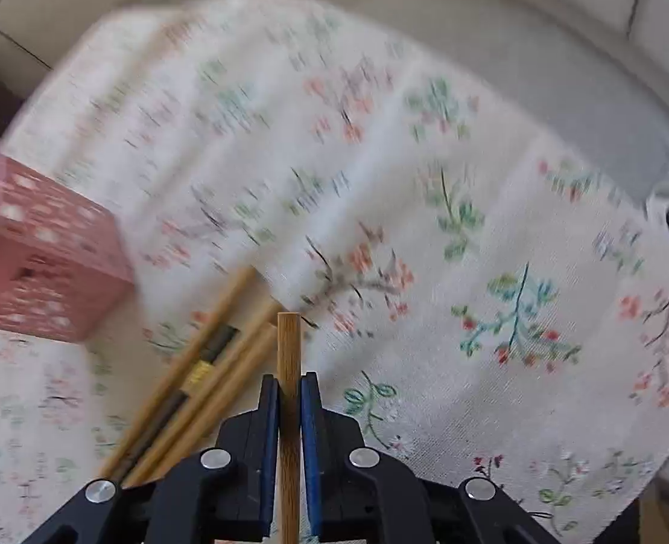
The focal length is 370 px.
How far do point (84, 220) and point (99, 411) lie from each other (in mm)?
119

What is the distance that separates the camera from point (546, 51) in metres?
0.46

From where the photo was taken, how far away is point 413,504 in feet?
0.20

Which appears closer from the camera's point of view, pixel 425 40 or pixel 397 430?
pixel 397 430

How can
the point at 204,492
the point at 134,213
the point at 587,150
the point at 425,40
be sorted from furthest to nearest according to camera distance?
the point at 425,40
the point at 587,150
the point at 134,213
the point at 204,492

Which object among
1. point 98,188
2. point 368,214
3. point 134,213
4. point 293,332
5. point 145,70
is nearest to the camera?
point 293,332

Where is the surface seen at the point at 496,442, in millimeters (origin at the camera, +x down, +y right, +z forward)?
(67, 67, 129)

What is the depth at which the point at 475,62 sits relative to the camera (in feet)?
1.60

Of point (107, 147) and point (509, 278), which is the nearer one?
point (509, 278)

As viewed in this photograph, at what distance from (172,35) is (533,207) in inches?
12.86

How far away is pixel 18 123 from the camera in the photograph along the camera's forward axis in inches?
13.12

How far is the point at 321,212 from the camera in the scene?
6.99 inches

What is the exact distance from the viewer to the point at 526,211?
0.15 m

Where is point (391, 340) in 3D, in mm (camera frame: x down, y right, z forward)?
(28, 24, 154)

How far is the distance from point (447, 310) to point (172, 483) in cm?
12.3

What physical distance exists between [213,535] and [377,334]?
4.29 inches

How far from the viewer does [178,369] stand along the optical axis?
170mm

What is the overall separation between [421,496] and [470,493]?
0.45 inches

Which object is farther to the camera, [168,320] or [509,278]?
[168,320]

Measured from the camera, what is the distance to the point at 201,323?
0.18 meters

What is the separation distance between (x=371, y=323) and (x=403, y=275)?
2.5cm

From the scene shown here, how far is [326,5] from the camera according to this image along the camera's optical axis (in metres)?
0.23

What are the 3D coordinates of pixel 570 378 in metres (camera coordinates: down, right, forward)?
(0.041, 0.099, 0.127)
